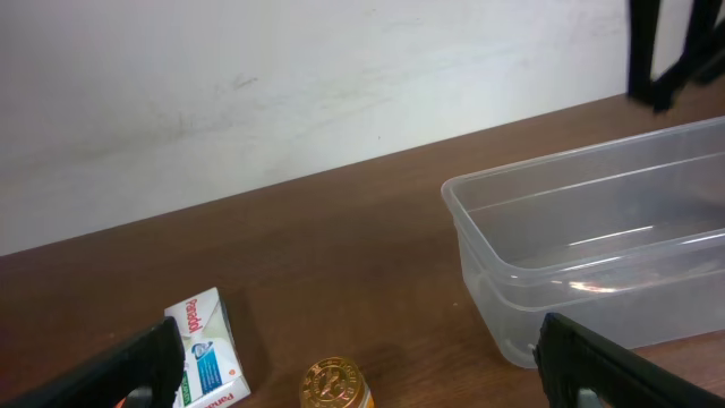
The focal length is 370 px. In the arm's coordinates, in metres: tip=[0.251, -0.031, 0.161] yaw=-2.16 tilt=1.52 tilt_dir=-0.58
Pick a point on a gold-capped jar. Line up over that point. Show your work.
Gold-capped jar: at (333, 387)
Spot straight below the gripper: below the image
Gap right in the image: about -0.041 m
Gap up in the image: about 0.072 m
Image right, in the arm's axes = (cos(yaw), sin(yaw)) = (cos(-2.16), sin(-2.16)) = (-0.556, -0.831)
Image up, in the arm's axes = (-sin(yaw), cos(yaw)) = (0.831, -0.556)
Move = gap right * image right + gap up * image up = -0.041 * (-0.556, -0.831) + 0.072 * (0.831, -0.556) = (0.083, -0.006) m
New position = tip + move = (0.251, -0.031) + (0.083, -0.006) = (0.334, -0.037) m
Length of the move = sqrt(0.083^2 + (-0.006)^2) = 0.083 m
Already lined up (within 0.02 m)? 0.083 >= 0.02, so no
